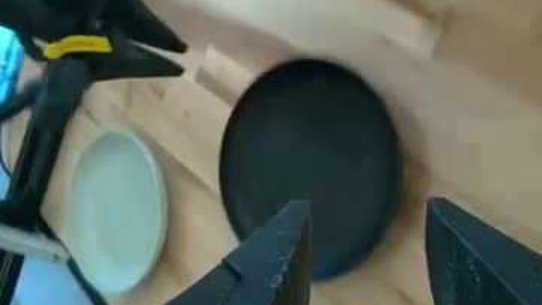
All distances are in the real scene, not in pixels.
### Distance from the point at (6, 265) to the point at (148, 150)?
Straight line: 398 millimeters.

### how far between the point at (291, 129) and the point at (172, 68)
Around 120 millimeters, point to point.

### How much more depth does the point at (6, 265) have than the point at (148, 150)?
Depth difference is 227 millimeters.

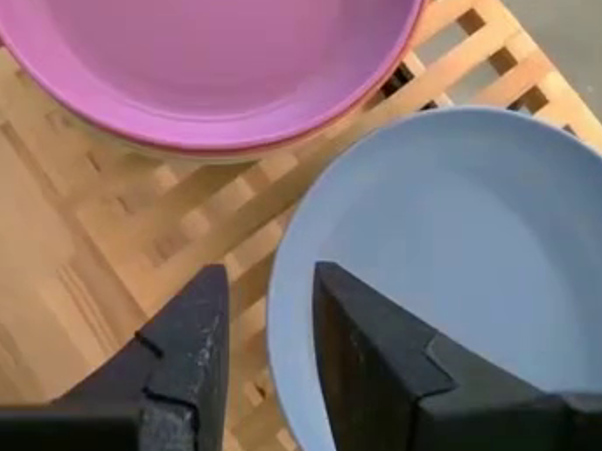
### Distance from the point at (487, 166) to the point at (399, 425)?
Straight line: 230 millimeters.

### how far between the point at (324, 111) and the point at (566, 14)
Around 1590 millimeters, point to point.

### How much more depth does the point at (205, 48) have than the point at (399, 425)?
Depth difference is 175 millimeters.

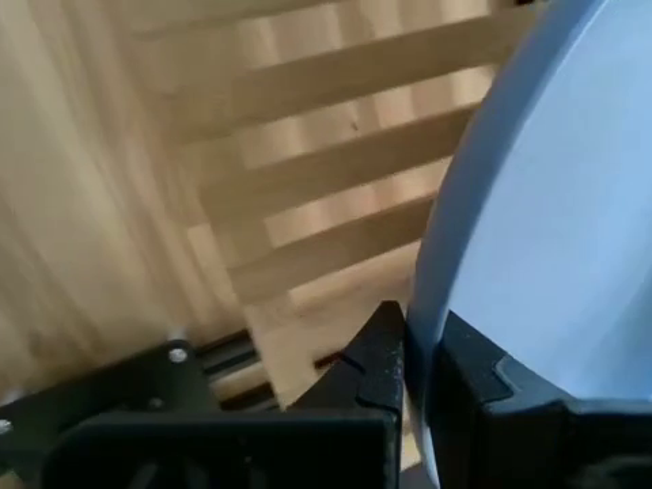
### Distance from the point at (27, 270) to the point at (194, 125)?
Straight line: 220 millimeters.

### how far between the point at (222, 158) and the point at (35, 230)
Around 205 millimeters, point to point.

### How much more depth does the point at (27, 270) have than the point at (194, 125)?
Depth difference is 159 millimeters.

